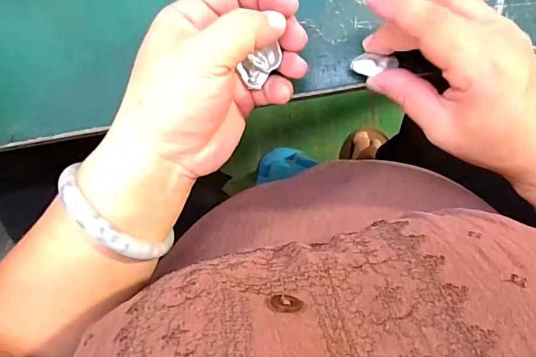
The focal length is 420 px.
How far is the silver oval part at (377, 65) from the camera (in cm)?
25.8
